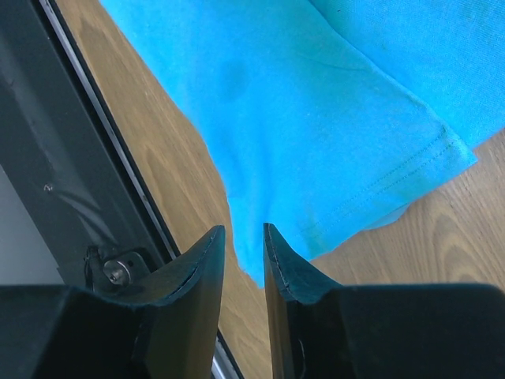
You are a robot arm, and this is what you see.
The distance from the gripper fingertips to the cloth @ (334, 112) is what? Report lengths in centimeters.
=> ~8.8 cm
